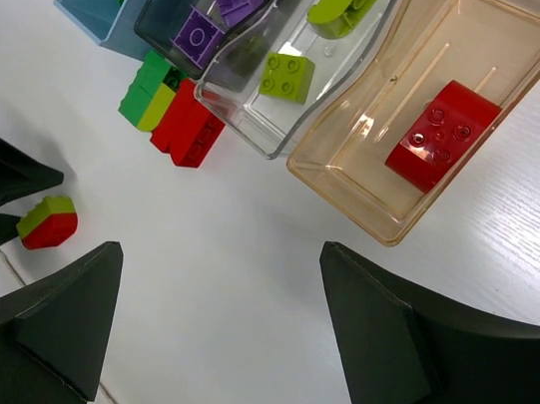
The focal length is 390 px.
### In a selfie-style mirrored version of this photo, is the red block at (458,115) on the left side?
Yes.

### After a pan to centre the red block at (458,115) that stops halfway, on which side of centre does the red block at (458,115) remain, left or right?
Right.

